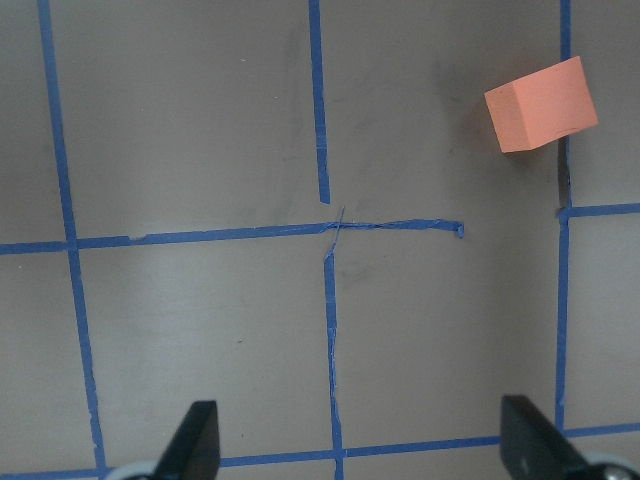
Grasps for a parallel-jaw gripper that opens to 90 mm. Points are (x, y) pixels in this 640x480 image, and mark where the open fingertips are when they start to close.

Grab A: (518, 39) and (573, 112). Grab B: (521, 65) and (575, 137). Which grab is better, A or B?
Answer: B

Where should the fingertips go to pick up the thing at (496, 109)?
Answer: [[531, 63], [545, 149]]

